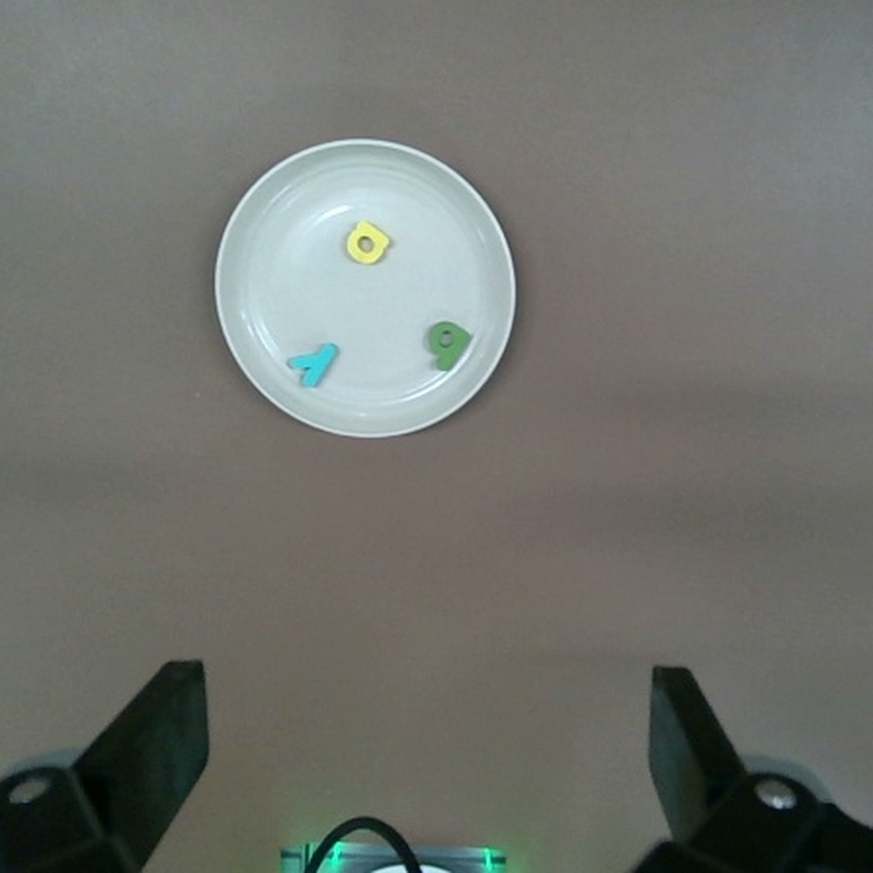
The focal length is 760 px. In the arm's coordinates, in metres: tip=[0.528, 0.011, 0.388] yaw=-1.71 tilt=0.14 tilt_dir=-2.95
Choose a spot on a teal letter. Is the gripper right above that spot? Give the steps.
Teal letter: pixel (315, 364)
Going straight down, the gripper lands at: (439, 360)
Offset right in the picture ≈ -0.087 m
Offset up in the picture ≈ 0.000 m
Picture right, in the arm's axes = (cos(yaw), sin(yaw)) = (cos(-1.71), sin(-1.71)) = (-0.139, -0.990)
Picture up, in the arm's axes = (-sin(yaw), cos(yaw)) = (0.990, -0.139)
Move = offset right * picture right + offset up * picture up = -0.087 * (-0.139, -0.990) + 0.000 * (0.990, -0.139) = (0.012, 0.086) m
Goal = tip + move = (0.528, 0.011) + (0.012, 0.086) = (0.540, 0.097) m
Length of the move = sqrt(0.012^2 + 0.086^2) = 0.087 m
Lined up (within 0.02 m)? 0.087 >= 0.02, so no
